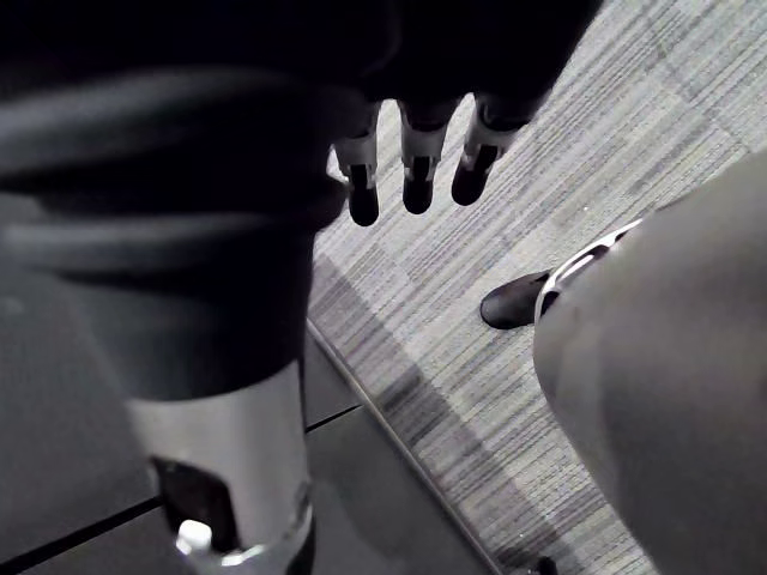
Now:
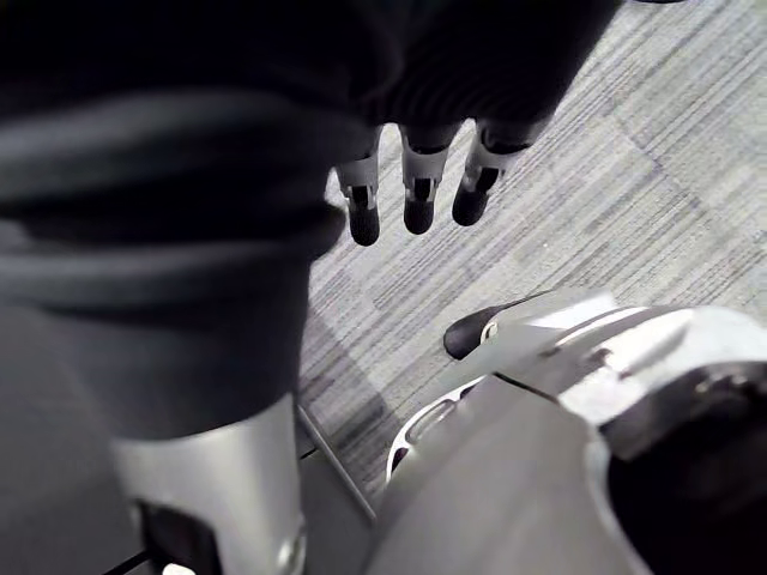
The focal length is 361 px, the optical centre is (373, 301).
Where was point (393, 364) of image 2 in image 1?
[429, 335]
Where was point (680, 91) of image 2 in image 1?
[727, 40]
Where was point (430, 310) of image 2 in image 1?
[466, 280]
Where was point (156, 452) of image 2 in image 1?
moved
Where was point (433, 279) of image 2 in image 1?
[467, 249]
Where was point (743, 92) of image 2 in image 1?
out of view
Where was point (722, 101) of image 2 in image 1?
out of view
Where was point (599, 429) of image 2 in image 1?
moved
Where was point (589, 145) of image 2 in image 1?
[631, 101]
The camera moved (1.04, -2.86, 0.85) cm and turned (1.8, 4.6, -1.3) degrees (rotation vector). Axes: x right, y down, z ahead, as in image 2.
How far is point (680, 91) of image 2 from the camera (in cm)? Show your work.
In image 1: (727, 40)
Lens distortion: too large to triangulate
Depth ≈ 53.4 cm
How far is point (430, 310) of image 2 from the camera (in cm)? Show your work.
In image 1: (466, 280)
Lens distortion: small
With the camera's turn undone = (466, 280) rotated by (-1.8, -4.6, 1.3) degrees = (436, 293)
Parallax in y = 293 - 310 = -17 px
Pixels from centre = 293 - 301 = -8 px
Depth = (focal length · move down - pixels from centre · move ahead) / parallax = (361 · (-2.86) - (-8) · 0.85) / (-17) = (-1032.46 - (-6.8)) / (-17) = -1025.66 / (-17) = 60.3 cm
